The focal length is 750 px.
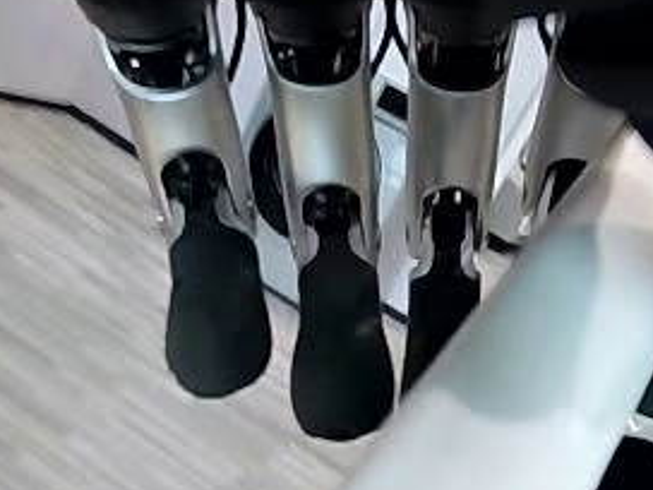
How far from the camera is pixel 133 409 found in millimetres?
1330

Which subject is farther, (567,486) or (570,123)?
(570,123)

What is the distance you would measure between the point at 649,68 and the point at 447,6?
0.078 feet

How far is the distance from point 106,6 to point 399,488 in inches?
2.59

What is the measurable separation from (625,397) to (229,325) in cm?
6.0

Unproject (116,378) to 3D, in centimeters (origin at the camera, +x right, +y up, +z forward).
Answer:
(-38.5, -25.1, 140.1)

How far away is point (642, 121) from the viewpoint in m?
0.072

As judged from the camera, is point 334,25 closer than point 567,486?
No

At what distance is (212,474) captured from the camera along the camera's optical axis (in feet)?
4.091

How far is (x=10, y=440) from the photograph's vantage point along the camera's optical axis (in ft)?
3.690

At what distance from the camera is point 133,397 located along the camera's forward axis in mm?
1363

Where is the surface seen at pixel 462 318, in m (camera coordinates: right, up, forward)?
(0.022, -0.012, 0.117)

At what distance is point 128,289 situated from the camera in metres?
1.778

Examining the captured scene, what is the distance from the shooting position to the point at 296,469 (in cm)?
136.4

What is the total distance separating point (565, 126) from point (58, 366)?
4.473 ft

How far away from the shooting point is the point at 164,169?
12.7 cm

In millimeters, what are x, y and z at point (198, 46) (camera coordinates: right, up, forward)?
(-18, 28, 114)

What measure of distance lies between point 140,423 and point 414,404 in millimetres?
1297

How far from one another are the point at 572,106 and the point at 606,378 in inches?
1.72

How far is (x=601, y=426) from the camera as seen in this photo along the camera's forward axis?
0.082m
